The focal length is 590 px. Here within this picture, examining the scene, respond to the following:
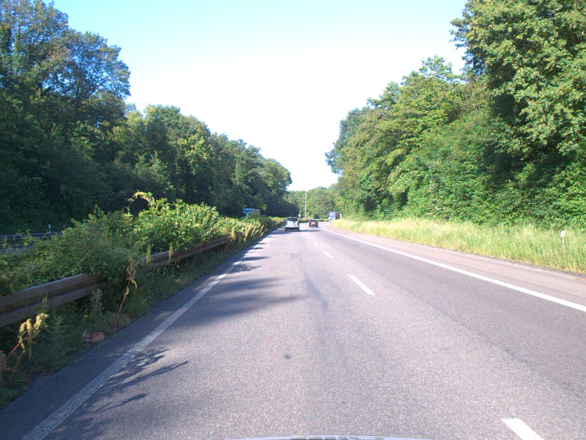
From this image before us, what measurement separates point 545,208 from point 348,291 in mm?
18850

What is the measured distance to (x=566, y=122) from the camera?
25466mm

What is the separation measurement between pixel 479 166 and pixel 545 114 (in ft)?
40.9

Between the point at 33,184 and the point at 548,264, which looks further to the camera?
the point at 33,184

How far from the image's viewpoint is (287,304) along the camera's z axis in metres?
10.8

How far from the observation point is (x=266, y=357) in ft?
21.6

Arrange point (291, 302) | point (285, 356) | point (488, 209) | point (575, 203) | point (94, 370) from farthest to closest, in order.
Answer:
point (488, 209) → point (575, 203) → point (291, 302) → point (285, 356) → point (94, 370)

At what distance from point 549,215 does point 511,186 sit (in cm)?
513

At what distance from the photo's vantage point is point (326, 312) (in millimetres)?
9727

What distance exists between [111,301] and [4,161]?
42.5m

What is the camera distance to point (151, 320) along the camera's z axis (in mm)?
8911

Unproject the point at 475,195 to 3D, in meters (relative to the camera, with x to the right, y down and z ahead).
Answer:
(11.55, -1.48, 37.18)

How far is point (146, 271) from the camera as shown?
11.6m

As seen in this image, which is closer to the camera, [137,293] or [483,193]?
[137,293]

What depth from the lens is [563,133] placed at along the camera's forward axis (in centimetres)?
2367

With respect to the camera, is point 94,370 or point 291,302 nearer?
point 94,370

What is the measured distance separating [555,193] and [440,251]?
577 cm

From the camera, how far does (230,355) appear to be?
6.70m

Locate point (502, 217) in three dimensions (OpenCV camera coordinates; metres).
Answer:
(11.90, -0.11, 33.37)

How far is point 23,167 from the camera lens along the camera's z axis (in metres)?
50.7

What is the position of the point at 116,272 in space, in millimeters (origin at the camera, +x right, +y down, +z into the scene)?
(-2583, 727, 8735)

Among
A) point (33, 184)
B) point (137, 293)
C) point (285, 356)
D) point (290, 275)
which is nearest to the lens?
point (285, 356)

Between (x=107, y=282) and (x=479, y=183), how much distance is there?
31.5 metres
